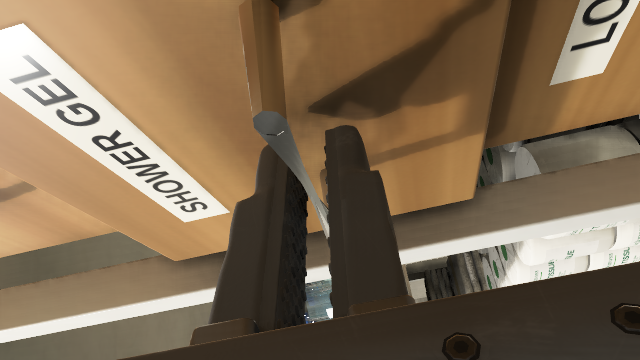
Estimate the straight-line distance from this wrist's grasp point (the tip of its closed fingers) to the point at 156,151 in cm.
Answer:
5.4

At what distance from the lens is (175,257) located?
25.5 centimetres

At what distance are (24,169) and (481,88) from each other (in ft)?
0.508

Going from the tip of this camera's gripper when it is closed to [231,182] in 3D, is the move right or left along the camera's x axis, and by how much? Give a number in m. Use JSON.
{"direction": "left", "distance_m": 0.034}

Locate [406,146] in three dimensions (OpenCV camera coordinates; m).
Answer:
(0.033, -0.013, 0.181)

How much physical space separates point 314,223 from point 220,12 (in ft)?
0.471

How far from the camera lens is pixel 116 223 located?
206mm

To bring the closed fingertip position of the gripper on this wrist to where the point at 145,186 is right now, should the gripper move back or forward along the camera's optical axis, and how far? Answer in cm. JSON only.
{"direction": "forward", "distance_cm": 2.5}

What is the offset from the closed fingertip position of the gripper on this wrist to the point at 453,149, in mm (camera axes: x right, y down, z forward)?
(55, -5, 34)

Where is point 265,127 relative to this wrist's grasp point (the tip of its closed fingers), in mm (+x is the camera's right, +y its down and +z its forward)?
(-10, -4, -55)

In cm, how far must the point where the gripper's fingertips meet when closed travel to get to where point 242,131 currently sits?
2.6

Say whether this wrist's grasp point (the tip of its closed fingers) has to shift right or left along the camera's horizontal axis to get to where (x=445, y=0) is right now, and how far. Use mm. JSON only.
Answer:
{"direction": "right", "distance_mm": 33}

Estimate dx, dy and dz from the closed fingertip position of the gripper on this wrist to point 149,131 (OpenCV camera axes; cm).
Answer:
(-5.3, -0.9, -0.5)

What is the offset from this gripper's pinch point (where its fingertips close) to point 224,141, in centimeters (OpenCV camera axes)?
(-3.1, -0.6, 0.6)

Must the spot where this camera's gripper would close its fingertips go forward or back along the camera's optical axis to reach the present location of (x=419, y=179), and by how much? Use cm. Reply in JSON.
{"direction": "forward", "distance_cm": 5.5}

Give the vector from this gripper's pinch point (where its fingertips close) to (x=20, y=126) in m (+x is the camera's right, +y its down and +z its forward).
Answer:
(-0.087, -0.009, -0.016)

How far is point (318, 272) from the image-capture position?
0.269 m

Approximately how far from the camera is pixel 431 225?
0.844ft

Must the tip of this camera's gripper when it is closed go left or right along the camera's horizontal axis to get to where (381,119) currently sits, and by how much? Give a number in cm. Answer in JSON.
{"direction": "right", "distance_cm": 2.3}

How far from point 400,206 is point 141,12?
0.522 ft
